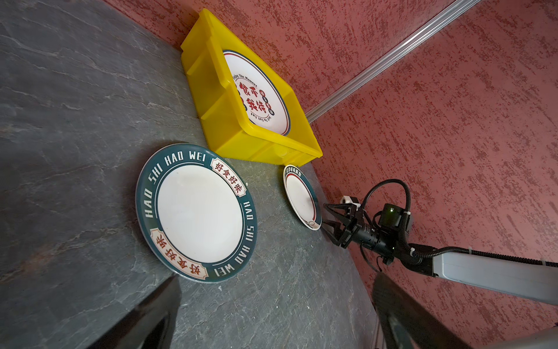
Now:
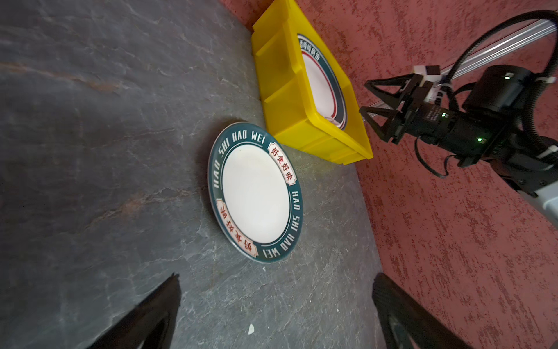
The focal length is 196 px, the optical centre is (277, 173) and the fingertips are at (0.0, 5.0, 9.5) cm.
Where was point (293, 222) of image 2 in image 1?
[248, 232]
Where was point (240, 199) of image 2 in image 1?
[182, 224]
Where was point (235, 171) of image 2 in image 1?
[173, 196]
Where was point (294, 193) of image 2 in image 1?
[246, 204]
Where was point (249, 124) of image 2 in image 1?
[185, 144]
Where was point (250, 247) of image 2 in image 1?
[198, 270]
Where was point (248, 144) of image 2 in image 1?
[186, 165]
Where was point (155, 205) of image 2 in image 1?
[71, 252]
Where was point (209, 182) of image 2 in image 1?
[138, 215]
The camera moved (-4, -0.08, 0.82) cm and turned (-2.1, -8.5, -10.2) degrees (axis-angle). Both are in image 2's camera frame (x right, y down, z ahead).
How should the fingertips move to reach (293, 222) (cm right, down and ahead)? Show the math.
Same point in image 1: (248, 232)
Lens distortion: small
Without the rotation = (248, 232) rotated by (2.1, 8.5, 10.2) degrees = (268, 220)
Shift in x = 268 - 293 = -25 px
Pixels from centre = 268 - 277 = -9 px
Depth = (focal length * move right - pixels from centre * move ahead) / shift = (196 * (-4) - (-9) * 0.82) / (-25) = (-784 - (-7.38)) / (-25) = -776.62 / (-25) = 31.1 cm
Right of the camera ≈ 2.7 cm
Down from the camera ≈ 7.3 cm
From the fingertips = (right, down, depth) - fingertips = (2.7, 7.3, 31.1) - (0.0, 5.0, 9.5) = (2.7, 2.3, 21.6) cm
Between the fingers? no
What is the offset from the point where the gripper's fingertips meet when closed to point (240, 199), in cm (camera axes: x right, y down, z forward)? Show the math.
Same point in image 1: (182, 224)
Lens distortion: small
Without the rotation = (182, 224) rotated by (2.1, 8.5, 10.2) degrees = (210, 200)
Shift in x = 210 - 240 = -30 px
Pixels from centre = 210 - 277 = -67 px
Depth = (focal length * move right - pixels from centre * move ahead) / shift = (196 * (-4) - (-67) * 0.82) / (-30) = (-784 - (-54.94)) / (-30) = -729.06 / (-30) = 24.3 cm
Right of the camera ≈ -4.5 cm
Down from the camera ≈ 3.1 cm
From the fingertips = (right, down, depth) - fingertips = (-4.5, 3.1, 24.3) - (0.0, 5.0, 9.5) = (-4.5, -1.9, 14.8) cm
Between the fingers? no
